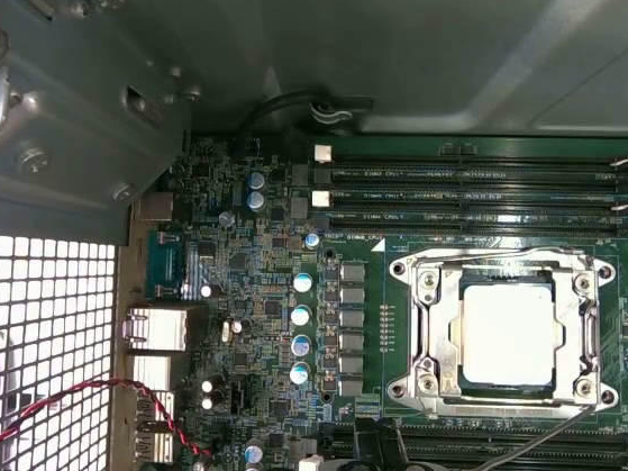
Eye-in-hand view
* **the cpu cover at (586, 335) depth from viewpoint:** 0.19 metres
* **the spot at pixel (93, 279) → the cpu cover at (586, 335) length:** 0.21 metres
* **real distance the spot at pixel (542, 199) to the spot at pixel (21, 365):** 0.21 metres
